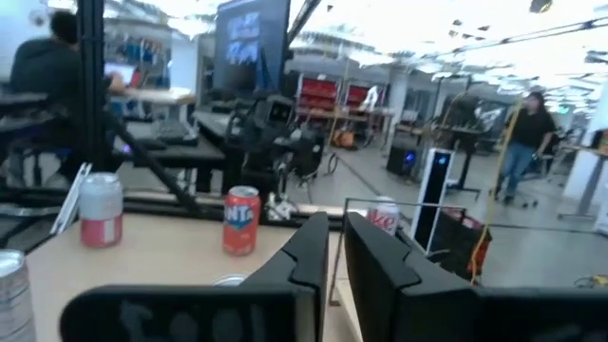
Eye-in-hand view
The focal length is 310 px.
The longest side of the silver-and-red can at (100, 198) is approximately 13.1 centimetres.
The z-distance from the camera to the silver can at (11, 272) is 26.5 centimetres.
